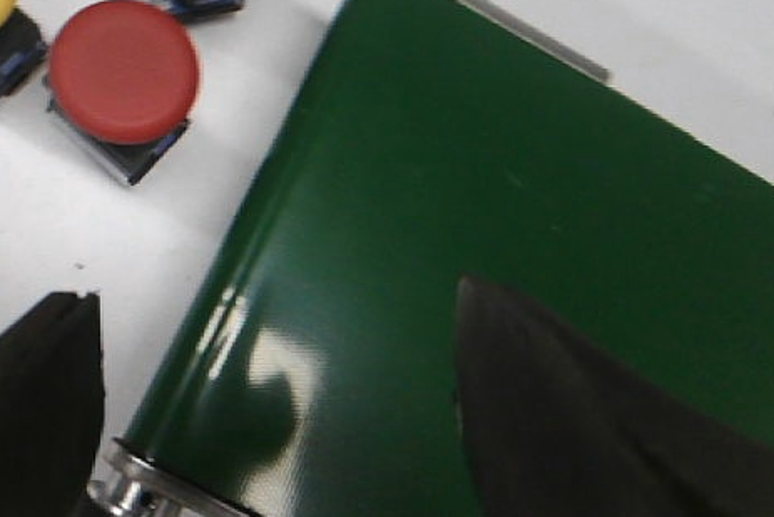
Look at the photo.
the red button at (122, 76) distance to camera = 212 mm
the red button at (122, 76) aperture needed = 37 mm
